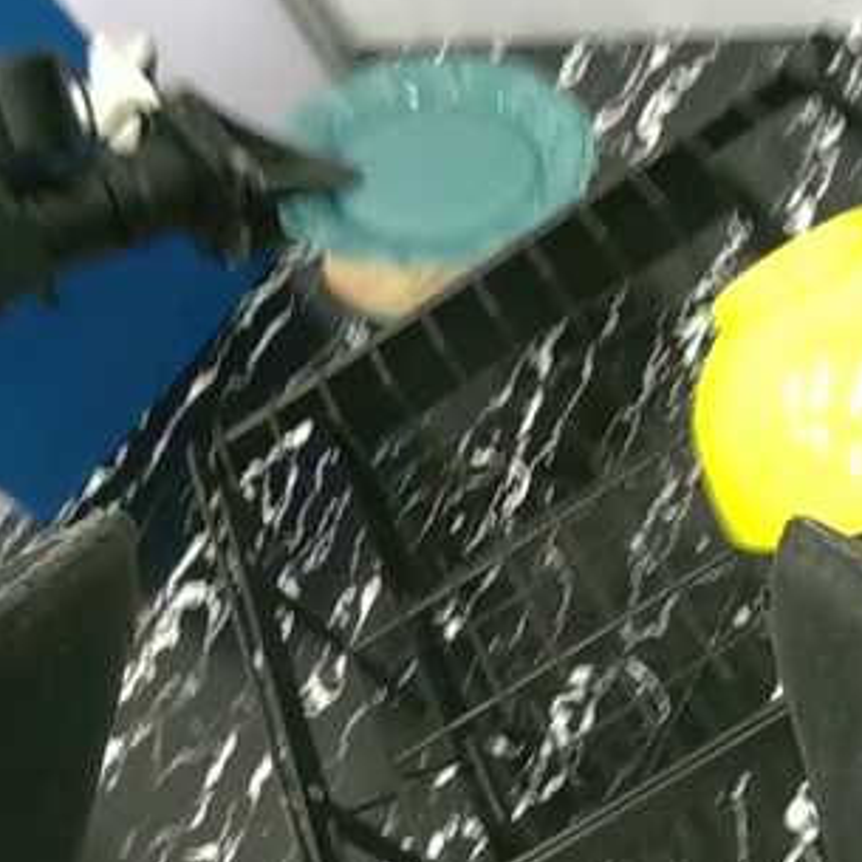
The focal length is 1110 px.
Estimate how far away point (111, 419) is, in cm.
86.5
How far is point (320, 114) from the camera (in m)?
0.722
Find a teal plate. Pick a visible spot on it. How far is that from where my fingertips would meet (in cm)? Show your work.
Where the fingertips would meet: at (441, 541), depth ≈ 14.9 cm
Teal plate: at (473, 151), depth ≈ 72.3 cm
Ahead = object depth − fingertip depth = 72.3 − 14.9 = 57.4 cm
Right of the fingertips ≈ 1.4 cm
Down from the fingertips ≈ -17.9 cm
Straight-line distance = √(ahead² + right² + down²) = √(57.4² + 1.4² + (-17.9)²) = 60.1 cm
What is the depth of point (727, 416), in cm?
29.7
